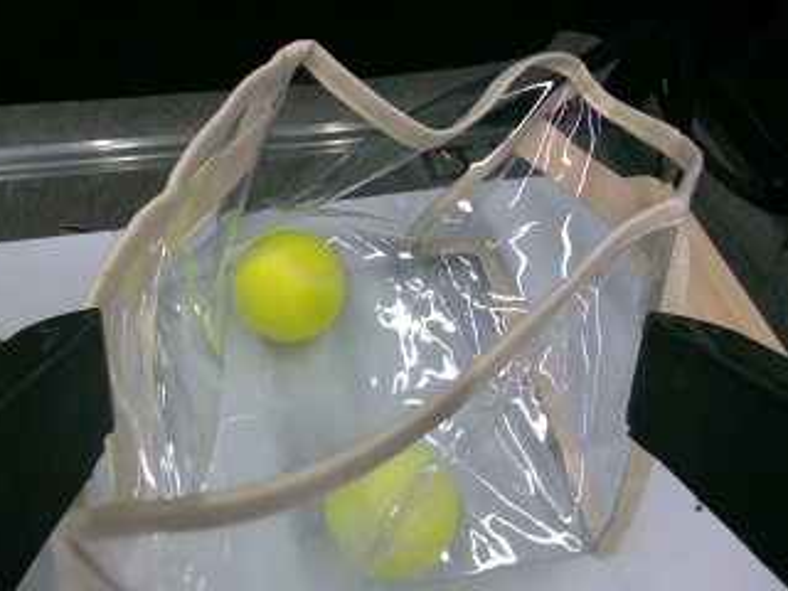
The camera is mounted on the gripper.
Hey, how wide's the yellow-green tennis ball at (286,267)? (Unit: cm)

6.5

Please tell me whether the yellow-green tennis ball at (286,267) or the bag at (373,294) is farther from the camera.

bag

